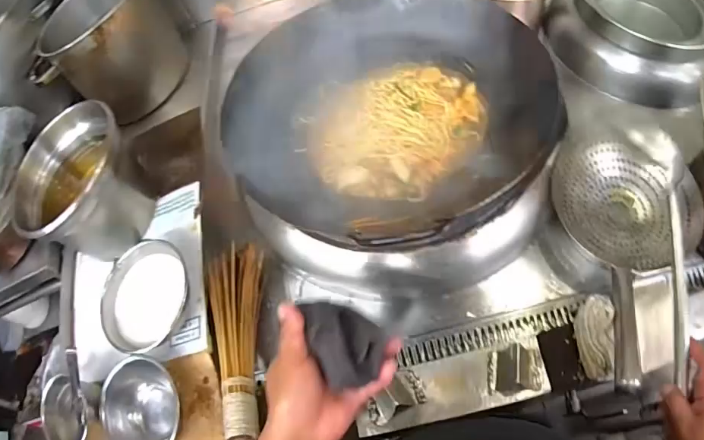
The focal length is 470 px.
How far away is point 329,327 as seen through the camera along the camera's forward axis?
0.403 metres

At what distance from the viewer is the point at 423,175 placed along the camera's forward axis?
23.63 inches

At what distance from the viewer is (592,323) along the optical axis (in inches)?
19.41

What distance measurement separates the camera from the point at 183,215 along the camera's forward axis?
0.746 meters

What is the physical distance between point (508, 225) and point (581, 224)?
0.372 feet

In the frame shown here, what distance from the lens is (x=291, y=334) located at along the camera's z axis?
1.330 feet

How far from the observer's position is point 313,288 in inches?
27.99

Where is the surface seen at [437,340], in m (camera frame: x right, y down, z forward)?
(0.122, 0.172, 0.643)

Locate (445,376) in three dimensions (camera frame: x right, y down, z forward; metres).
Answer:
(0.119, 0.202, 0.570)

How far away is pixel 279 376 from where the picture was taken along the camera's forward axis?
1.268ft

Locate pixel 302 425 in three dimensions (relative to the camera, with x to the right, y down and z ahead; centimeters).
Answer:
(-4.8, 17.1, 36.8)

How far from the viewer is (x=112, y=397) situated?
0.594 meters

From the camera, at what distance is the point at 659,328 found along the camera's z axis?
489mm
